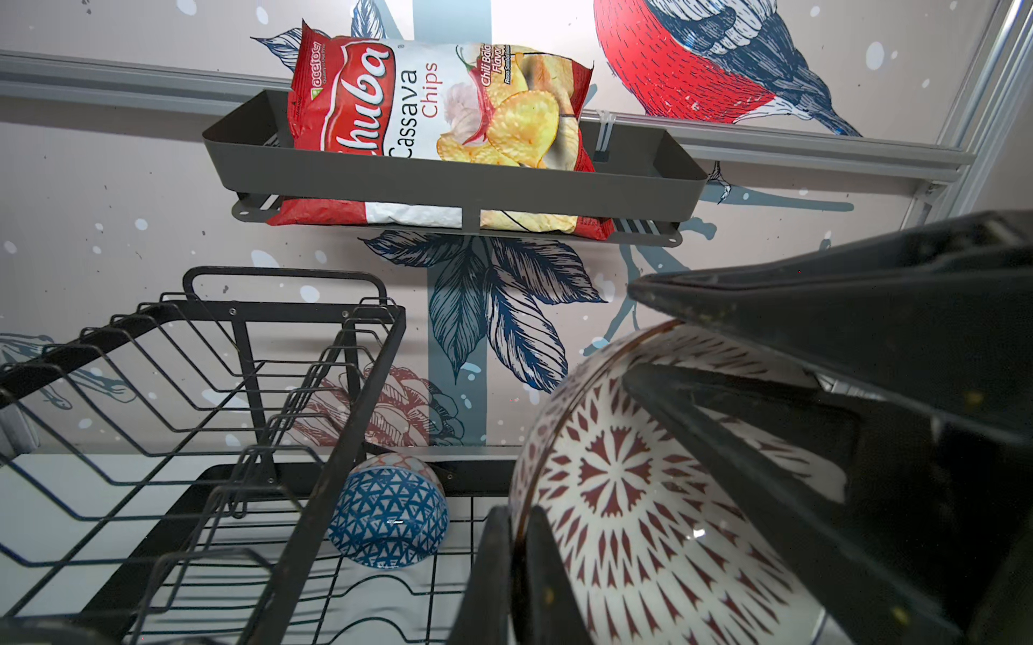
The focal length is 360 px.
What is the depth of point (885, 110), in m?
0.444
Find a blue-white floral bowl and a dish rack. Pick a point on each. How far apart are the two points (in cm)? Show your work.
Blue-white floral bowl: pixel (389, 525), depth ~ 34.5 cm
Dish rack: pixel (163, 522), depth ~ 32.6 cm
Difference in the image plane ~ 19.7 cm
Depth difference = 34.5 - 32.6 = 1.9 cm
Total distance = sqrt(difference in the image plane**2 + depth difference**2) = sqrt(19.7**2 + 1.9**2) = 19.8 cm
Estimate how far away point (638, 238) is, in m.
0.330
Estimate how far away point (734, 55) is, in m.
0.418
